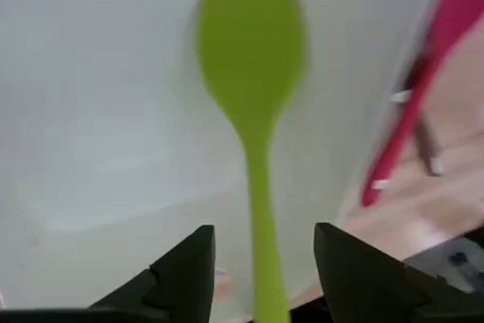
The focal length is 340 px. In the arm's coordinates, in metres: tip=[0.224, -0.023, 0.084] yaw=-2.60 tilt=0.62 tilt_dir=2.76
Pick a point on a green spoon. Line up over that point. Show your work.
Green spoon: pixel (250, 31)
Spot straight below the gripper: (180, 93)
Offset right in the picture ≈ 0.028 m
Offset up in the picture ≈ 0.033 m
Picture right, in the arm's axes = (cos(yaw), sin(yaw)) = (cos(-2.60), sin(-2.60)) = (-0.857, -0.516)
Picture up, in the arm's axes = (-sin(yaw), cos(yaw)) = (0.516, -0.857)
Move = offset right × picture right + offset up × picture up = 0.028 × (-0.857, -0.516) + 0.033 × (0.516, -0.857) = (-0.007, -0.043) m
Goal = tip + move = (0.224, -0.023) + (-0.007, -0.043) = (0.217, -0.066) m
Length of the move = √((-0.007)² + (-0.043)²) = 0.044 m
Lined up before the move (within 0.02 m)? 0.044 ≥ 0.02, so no
